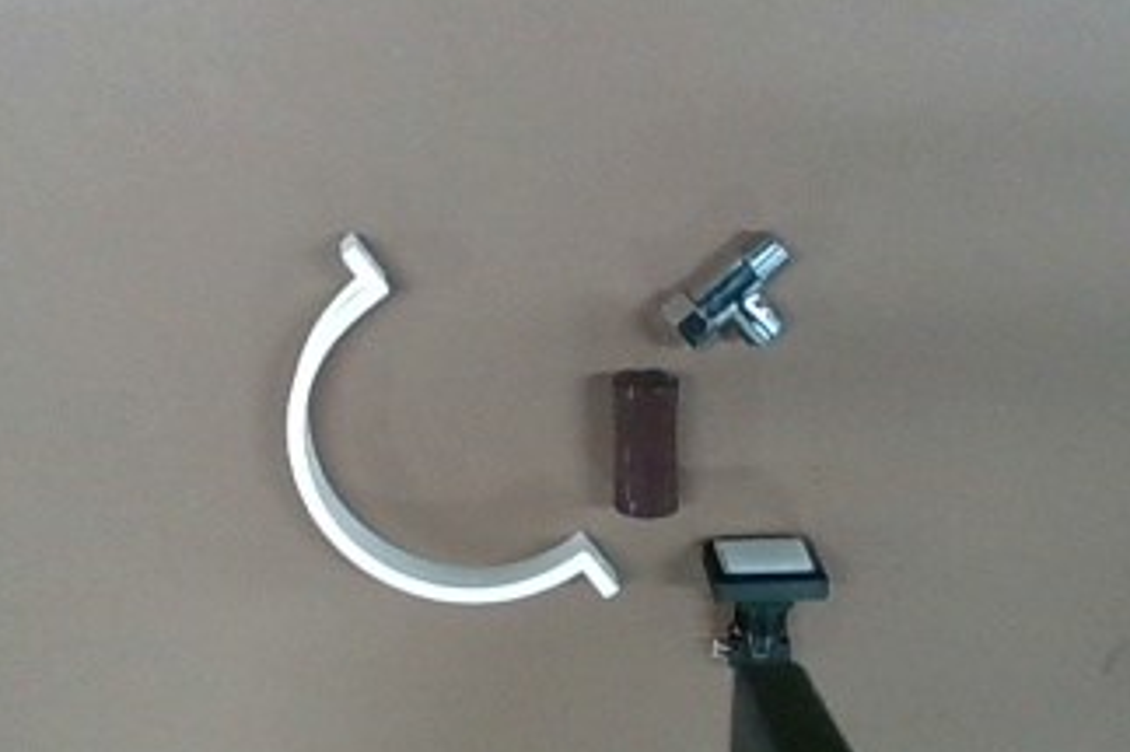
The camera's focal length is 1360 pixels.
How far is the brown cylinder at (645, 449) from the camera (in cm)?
60.9
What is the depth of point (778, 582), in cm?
59.8
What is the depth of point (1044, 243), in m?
0.600
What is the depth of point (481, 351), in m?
0.613
